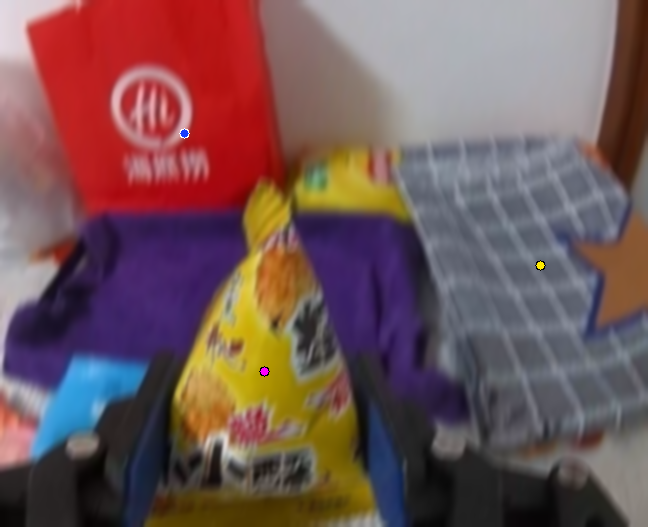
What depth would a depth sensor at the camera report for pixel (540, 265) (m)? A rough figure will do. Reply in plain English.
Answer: Maybe 0.38 m.
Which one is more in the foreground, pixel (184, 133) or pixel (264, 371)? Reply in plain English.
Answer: Should be pixel (264, 371).
